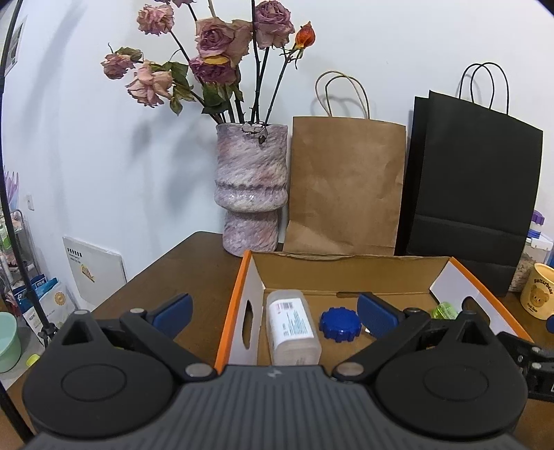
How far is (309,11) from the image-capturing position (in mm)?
376

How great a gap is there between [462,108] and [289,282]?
389 mm

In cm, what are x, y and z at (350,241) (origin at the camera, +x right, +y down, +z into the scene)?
(13.2, 1.8, 44.4)

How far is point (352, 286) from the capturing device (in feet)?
1.235

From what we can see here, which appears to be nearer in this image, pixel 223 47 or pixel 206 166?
pixel 223 47

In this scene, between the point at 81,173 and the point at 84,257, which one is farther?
the point at 84,257

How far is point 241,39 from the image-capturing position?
0.886ft

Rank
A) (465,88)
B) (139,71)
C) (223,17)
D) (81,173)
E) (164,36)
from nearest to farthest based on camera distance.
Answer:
(139,71) < (465,88) < (223,17) < (164,36) < (81,173)

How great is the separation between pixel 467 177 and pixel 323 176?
0.828 feet

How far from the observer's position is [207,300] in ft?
1.161

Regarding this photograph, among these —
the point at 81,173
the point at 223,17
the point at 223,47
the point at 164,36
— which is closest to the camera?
the point at 223,47

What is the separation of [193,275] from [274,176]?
0.214 meters

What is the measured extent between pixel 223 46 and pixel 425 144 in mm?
320

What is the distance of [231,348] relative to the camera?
19.7cm

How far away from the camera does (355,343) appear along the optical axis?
28.5 centimetres

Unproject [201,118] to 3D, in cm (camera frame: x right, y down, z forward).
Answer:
(-16.6, -25.3, 52.6)

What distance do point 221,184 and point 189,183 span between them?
201 millimetres

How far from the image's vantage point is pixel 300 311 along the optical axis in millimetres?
243

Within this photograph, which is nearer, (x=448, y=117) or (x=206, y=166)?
(x=448, y=117)

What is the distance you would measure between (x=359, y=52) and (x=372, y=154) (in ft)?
0.697

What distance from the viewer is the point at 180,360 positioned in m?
0.062

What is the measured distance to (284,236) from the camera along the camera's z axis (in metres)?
0.530

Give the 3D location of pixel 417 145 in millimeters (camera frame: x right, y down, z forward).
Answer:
(235, -142, 365)
